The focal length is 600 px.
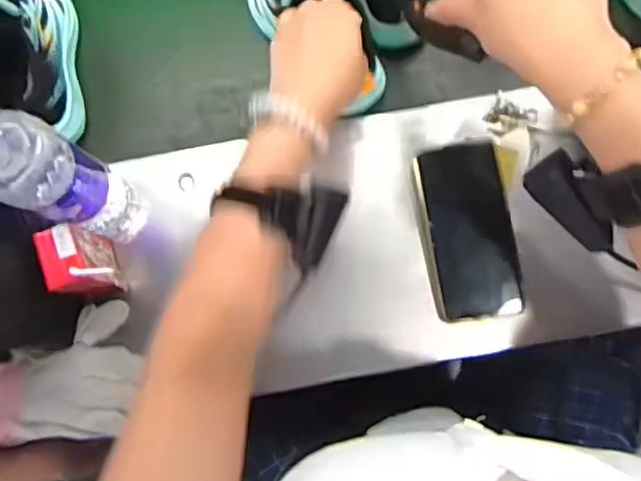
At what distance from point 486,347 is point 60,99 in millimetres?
456

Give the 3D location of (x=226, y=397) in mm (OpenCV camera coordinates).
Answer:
(-60, 100, 383)

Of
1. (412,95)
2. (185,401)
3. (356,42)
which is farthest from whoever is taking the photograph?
(412,95)

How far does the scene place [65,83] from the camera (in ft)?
1.877

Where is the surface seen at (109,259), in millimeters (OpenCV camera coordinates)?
(-189, 17, 538)

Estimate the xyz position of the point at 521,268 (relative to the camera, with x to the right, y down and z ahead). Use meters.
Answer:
(0.180, 0.025, 0.540)

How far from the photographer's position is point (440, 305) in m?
0.538

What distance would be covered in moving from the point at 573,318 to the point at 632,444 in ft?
0.623

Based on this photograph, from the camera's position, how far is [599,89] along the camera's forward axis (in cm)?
32.5

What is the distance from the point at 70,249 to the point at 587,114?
1.244 feet

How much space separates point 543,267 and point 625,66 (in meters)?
0.247

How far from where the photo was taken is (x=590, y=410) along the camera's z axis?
622mm

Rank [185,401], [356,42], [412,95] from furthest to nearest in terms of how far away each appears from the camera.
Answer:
[412,95] → [356,42] → [185,401]

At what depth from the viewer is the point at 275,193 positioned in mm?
416

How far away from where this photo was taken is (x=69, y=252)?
472 millimetres

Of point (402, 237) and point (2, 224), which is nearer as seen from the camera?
point (2, 224)

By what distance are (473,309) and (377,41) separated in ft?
0.918

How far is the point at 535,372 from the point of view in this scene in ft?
2.073

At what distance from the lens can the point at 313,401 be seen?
60.3cm

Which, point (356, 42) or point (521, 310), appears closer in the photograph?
point (356, 42)

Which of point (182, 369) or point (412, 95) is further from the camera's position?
point (412, 95)

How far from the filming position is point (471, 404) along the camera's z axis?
634 millimetres

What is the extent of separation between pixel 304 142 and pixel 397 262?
0.203 metres
